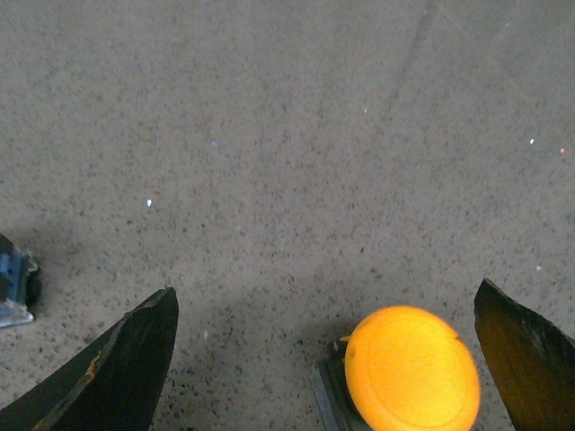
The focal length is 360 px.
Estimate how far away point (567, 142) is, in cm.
29.2
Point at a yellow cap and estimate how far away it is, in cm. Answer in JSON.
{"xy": [413, 368], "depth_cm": 10.3}
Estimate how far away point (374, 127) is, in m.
0.275
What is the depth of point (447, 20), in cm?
40.7
